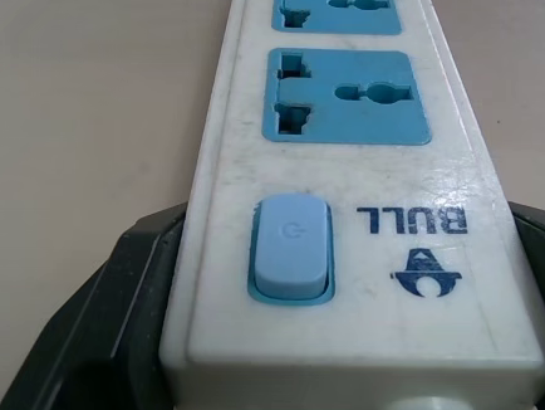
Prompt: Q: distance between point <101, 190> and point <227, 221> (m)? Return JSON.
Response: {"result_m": 0.056}

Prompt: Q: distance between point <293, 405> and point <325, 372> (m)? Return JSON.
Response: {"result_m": 0.012}

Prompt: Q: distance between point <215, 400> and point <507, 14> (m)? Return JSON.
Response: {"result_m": 0.177}

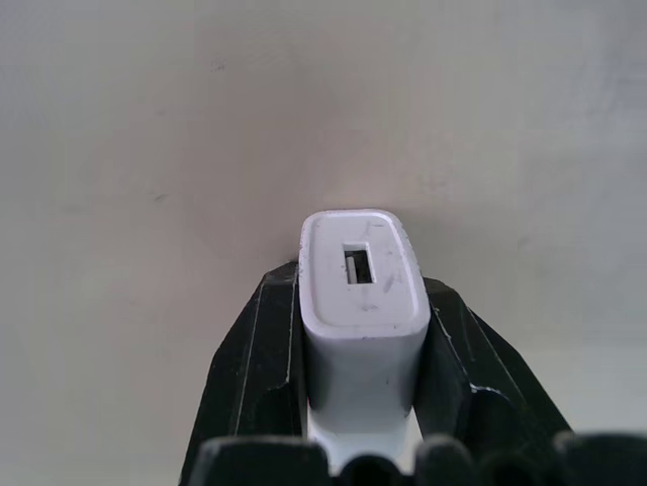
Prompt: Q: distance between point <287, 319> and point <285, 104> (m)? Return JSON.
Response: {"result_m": 0.046}

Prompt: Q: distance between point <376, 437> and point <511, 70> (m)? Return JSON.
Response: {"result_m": 0.085}

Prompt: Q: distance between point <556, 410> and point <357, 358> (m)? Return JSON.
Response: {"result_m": 0.032}

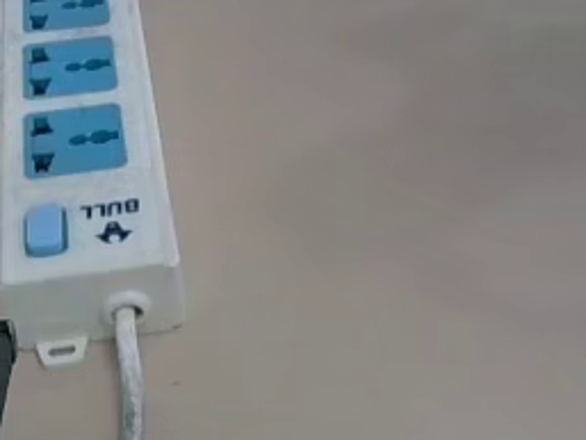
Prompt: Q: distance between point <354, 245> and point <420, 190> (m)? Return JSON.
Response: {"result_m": 0.036}

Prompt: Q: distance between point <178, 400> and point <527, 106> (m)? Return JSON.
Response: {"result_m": 0.185}

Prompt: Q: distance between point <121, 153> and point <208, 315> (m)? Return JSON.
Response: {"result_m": 0.057}

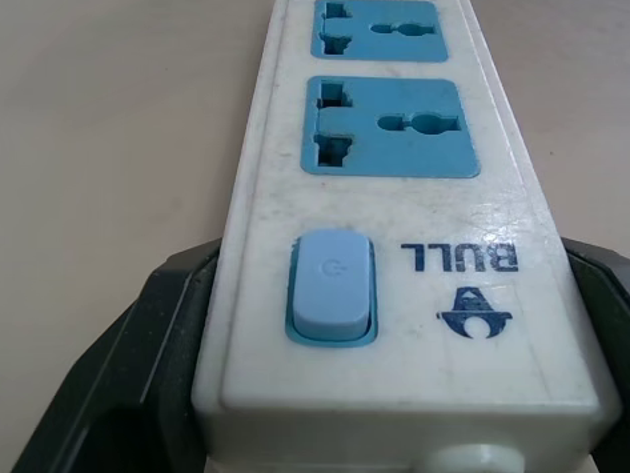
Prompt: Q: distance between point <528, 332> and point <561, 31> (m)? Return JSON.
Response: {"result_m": 0.157}

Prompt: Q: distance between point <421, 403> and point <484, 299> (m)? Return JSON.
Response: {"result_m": 0.019}

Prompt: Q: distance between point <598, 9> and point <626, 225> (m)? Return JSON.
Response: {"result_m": 0.120}

